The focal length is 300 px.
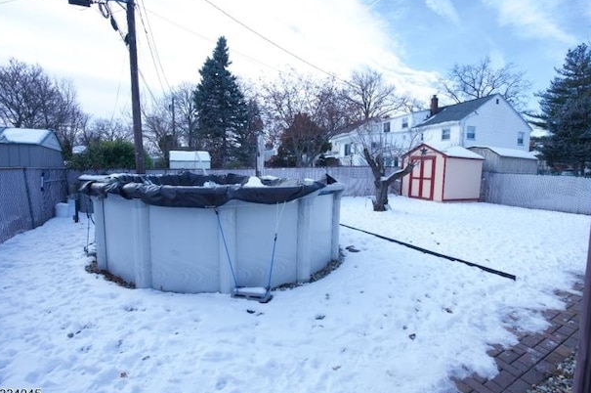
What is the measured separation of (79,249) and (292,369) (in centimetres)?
535

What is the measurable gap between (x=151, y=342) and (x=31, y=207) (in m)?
7.38

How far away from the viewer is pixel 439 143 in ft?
67.0

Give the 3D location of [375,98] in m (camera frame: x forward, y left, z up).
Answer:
(24.17, -6.45, 7.88)

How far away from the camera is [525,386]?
2.36 meters

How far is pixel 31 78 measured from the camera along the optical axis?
21965 millimetres

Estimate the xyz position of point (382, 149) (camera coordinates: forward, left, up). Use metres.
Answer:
(12.54, -3.63, 1.98)

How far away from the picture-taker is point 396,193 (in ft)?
52.8

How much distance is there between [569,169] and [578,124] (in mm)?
3995

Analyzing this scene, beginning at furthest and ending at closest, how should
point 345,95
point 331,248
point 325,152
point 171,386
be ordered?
point 325,152 > point 345,95 > point 331,248 > point 171,386

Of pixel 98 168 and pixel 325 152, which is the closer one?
pixel 98 168

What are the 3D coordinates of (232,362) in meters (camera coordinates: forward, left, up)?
(2.59, 0.53, -1.39)

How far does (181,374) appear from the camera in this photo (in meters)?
2.44

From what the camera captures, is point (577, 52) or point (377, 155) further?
point (577, 52)

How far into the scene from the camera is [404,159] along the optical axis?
15.3 m

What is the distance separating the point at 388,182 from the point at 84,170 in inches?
432

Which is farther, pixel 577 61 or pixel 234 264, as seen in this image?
pixel 577 61

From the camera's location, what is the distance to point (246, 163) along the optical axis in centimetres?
2306

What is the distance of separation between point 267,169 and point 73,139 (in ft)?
67.0

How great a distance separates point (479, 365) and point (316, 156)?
2073cm

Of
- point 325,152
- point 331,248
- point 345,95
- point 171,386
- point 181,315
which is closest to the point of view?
point 171,386

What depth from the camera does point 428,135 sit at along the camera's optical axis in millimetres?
21883

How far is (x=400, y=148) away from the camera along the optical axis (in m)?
15.0
